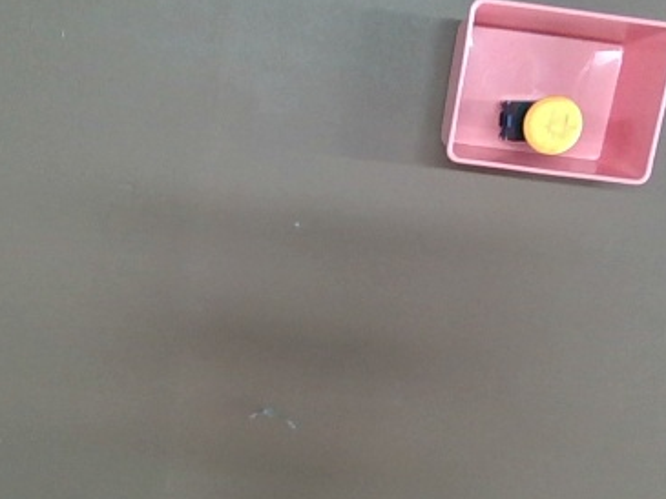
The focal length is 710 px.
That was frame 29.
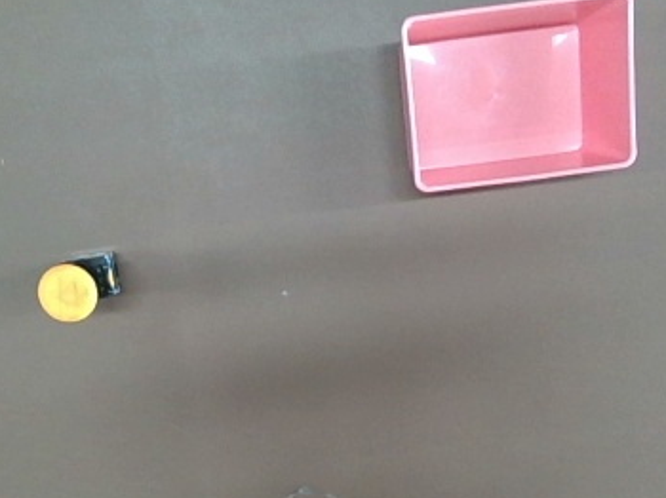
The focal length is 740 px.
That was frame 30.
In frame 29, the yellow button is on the right.
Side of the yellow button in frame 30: left.
